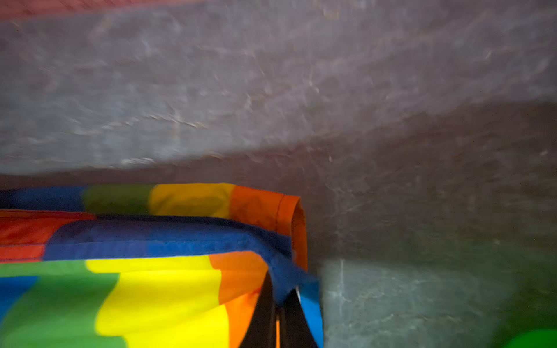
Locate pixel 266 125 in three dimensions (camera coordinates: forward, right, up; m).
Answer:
(0.162, -0.007, 0.034)

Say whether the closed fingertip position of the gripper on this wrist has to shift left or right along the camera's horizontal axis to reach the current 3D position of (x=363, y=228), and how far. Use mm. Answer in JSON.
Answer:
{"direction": "right", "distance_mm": 62}

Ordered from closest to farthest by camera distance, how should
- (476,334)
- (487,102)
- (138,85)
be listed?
(476,334) → (487,102) → (138,85)

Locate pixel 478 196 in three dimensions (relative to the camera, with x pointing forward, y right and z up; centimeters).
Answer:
(12.6, 13.2, -1.7)

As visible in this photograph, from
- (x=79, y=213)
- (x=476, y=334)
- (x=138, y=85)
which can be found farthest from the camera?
(x=138, y=85)

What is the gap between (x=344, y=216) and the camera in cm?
13.8

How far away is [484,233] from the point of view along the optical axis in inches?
4.80

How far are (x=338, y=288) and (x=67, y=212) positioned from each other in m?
0.218

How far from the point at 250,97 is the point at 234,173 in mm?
64

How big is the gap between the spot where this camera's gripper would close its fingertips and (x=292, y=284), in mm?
17

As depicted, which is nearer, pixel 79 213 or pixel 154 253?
pixel 154 253

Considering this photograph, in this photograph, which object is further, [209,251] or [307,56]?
[307,56]

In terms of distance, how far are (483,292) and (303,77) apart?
0.589 ft

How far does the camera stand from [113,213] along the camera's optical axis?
0.156 m

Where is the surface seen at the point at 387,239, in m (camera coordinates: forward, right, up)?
(0.131, 0.075, -0.044)

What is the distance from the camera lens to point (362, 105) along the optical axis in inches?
5.96

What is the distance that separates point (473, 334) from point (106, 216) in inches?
10.25

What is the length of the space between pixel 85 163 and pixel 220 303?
17.9 centimetres

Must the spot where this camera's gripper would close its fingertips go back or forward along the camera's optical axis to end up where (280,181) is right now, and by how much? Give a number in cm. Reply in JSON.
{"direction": "forward", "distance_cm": 5.7}

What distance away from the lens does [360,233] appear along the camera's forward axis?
134mm

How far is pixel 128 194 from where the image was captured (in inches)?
6.12

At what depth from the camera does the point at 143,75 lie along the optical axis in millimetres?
196

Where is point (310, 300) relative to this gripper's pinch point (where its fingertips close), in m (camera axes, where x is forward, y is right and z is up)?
(0.035, 0.025, -0.031)

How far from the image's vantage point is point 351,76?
0.517 ft

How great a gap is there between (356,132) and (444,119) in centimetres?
6.0

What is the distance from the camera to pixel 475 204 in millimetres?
126

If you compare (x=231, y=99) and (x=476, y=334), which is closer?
(x=476, y=334)
